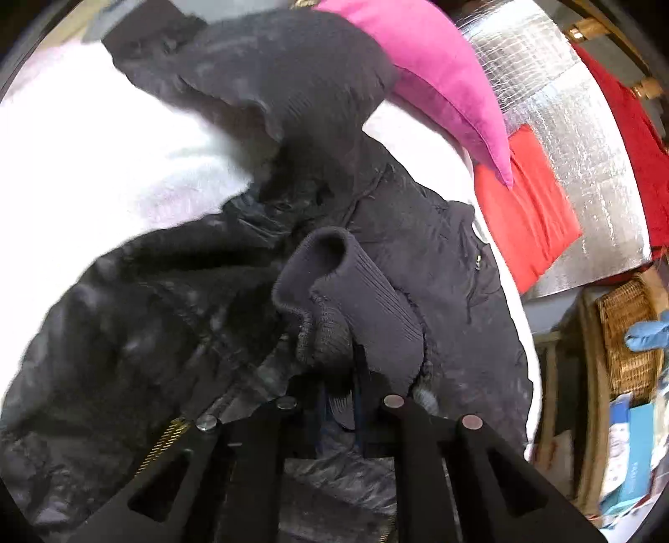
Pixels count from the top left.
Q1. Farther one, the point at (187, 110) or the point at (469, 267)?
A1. the point at (469, 267)

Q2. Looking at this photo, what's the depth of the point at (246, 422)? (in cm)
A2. approximately 6.8 centimeters

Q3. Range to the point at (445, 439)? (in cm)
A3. approximately 6.4 centimeters

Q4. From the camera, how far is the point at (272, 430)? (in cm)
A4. approximately 6.5 centimeters

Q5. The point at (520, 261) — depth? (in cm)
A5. approximately 54.9 centimeters

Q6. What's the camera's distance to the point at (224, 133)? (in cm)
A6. approximately 14.6 centimeters

